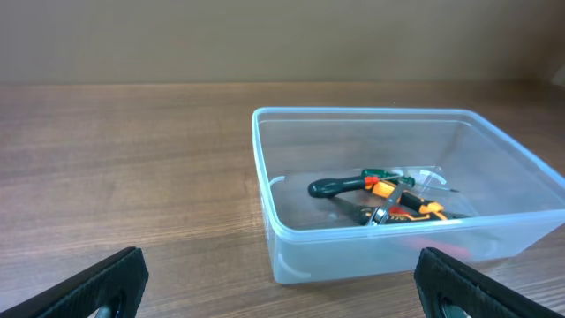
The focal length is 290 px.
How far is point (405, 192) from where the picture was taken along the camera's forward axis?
1.202ft

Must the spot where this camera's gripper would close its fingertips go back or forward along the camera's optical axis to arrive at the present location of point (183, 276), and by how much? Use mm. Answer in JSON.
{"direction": "forward", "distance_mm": 179}

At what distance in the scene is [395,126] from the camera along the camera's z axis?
15.15 inches

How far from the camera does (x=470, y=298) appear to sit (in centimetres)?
6.9

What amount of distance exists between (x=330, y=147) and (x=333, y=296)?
0.19 m

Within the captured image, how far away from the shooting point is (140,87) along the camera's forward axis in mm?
544

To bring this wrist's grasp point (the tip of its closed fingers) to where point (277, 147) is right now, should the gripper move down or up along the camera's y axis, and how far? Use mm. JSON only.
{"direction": "up", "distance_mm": 50}

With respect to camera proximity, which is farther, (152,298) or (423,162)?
(423,162)

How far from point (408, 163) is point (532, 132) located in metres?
0.36

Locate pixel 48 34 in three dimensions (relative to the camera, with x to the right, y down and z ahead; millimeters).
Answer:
(-384, -205, 465)

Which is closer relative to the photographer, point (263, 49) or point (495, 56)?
point (263, 49)

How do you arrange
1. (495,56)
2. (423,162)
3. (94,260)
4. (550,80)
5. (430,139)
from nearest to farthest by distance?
(94,260) → (430,139) → (423,162) → (495,56) → (550,80)

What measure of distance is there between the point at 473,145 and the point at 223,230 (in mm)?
347

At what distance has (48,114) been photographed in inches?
17.63

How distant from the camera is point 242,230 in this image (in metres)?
0.32

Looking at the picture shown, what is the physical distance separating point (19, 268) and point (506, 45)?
102.3 centimetres

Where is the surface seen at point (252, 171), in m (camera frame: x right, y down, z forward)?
(-0.042, 0.017, 0.399)

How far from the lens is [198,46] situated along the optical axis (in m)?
0.54

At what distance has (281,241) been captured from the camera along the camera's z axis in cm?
21.9

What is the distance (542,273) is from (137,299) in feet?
1.38

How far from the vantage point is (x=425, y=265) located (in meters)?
0.09

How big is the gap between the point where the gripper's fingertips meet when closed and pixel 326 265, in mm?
174

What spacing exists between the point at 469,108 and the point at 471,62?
18.6 centimetres

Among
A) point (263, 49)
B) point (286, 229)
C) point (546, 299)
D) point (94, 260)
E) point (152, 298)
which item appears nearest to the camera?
point (286, 229)

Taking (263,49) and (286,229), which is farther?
(263,49)

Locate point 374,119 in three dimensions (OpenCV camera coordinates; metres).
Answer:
(0.119, -0.052, 0.372)

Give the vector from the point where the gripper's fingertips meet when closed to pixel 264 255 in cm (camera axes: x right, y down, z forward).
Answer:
(-1.9, 6.7, 20.7)
